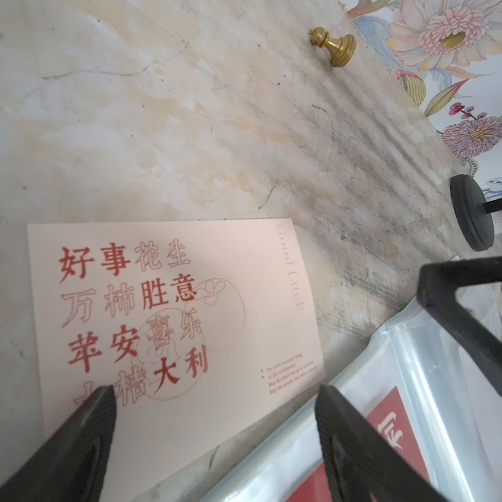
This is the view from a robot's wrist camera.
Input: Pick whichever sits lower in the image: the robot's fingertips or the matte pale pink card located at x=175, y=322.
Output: the robot's fingertips
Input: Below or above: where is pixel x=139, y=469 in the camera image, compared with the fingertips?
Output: below
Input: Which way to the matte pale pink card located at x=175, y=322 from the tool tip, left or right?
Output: left
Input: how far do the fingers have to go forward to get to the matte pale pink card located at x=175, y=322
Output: approximately 31 millimeters
